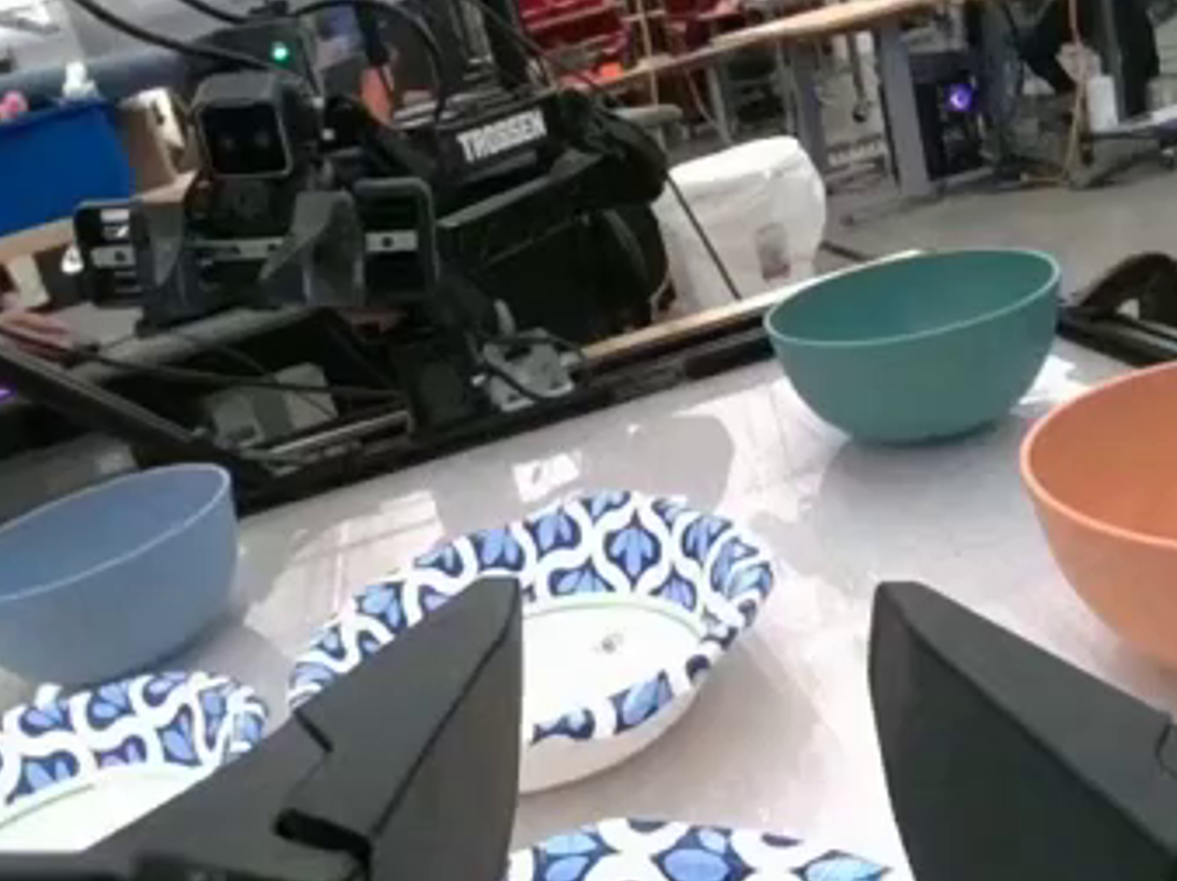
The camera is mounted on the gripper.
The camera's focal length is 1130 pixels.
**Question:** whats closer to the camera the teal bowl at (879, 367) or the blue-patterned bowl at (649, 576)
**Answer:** the blue-patterned bowl

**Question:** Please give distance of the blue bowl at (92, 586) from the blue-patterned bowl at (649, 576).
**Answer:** 26.8 cm

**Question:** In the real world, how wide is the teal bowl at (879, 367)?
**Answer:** 13.4 cm

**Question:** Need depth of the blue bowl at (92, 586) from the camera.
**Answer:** 53.4 cm

